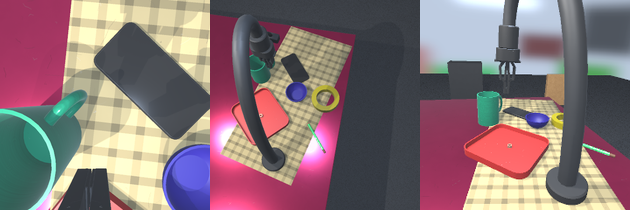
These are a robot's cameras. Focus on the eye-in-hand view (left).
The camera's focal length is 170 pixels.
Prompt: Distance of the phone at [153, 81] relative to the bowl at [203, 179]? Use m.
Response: 0.142 m

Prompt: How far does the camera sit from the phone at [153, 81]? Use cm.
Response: 22.1 cm

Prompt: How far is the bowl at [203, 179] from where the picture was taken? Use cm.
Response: 22.6 cm

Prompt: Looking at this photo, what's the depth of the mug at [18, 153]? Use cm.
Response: 21.0 cm

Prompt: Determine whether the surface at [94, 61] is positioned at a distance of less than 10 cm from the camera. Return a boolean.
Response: false

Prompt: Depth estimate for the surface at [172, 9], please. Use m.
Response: 0.226 m

